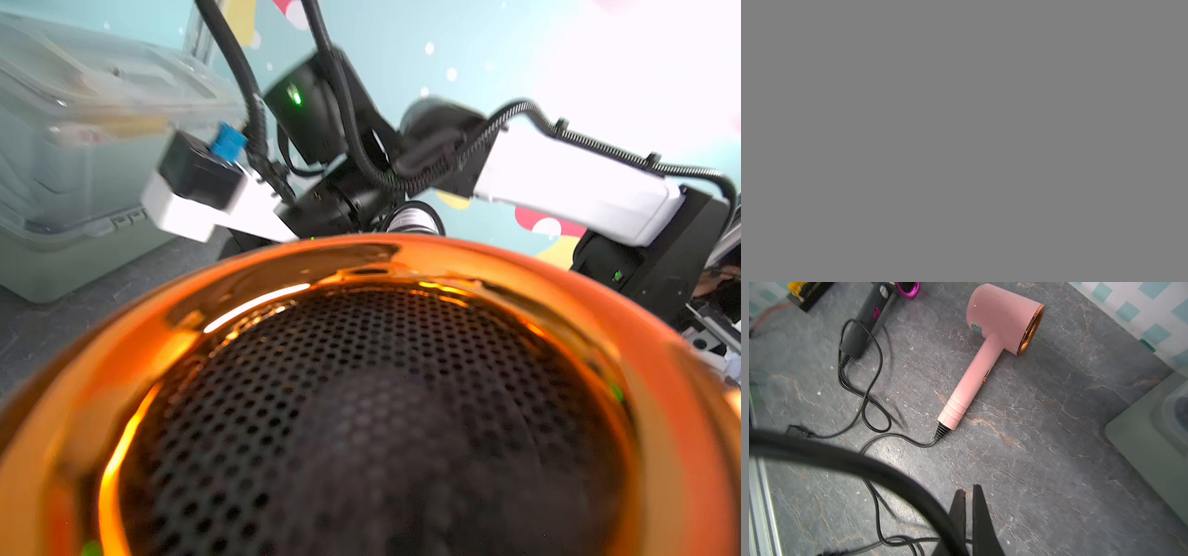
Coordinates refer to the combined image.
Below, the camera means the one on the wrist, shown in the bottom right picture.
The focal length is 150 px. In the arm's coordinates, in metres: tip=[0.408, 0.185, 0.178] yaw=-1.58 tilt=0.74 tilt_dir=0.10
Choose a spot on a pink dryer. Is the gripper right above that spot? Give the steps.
Pink dryer: pixel (1000, 322)
Where the gripper would land: (975, 477)
Offset right in the image ≈ 0.044 m
Offset up in the image ≈ 0.218 m
Image right, in the arm's axes = (cos(yaw), sin(yaw)) = (cos(-1.58), sin(-1.58)) = (-0.009, -1.000)
Image up, in the arm's axes = (-sin(yaw), cos(yaw)) = (1.000, -0.009)
Move = offset right * image right + offset up * image up = 0.044 * (-0.009, -1.000) + 0.218 * (1.000, -0.009) = (0.218, -0.046) m
New position = tip + move = (0.408, 0.185) + (0.218, -0.046) = (0.626, 0.139) m
Distance to move = sqrt(0.218^2 + (-0.046)^2) = 0.223 m
Lined up (within 0.02 m)? 0.223 >= 0.02, so no
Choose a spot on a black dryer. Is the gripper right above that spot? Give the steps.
Black dryer: pixel (867, 325)
Where the gripper would land: (975, 477)
Offset right in the image ≈ -0.222 m
Offset up in the image ≈ 0.277 m
Image right, in the arm's axes = (cos(yaw), sin(yaw)) = (cos(-1.58), sin(-1.58)) = (-0.009, -1.000)
Image up, in the arm's axes = (-sin(yaw), cos(yaw)) = (1.000, -0.009)
Move = offset right * image right + offset up * image up = -0.222 * (-0.009, -1.000) + 0.277 * (1.000, -0.009) = (0.279, 0.220) m
New position = tip + move = (0.408, 0.185) + (0.279, 0.220) = (0.687, 0.405) m
Distance to move = sqrt(0.279^2 + 0.220^2) = 0.355 m
Lined up (within 0.02 m)? 0.355 >= 0.02, so no
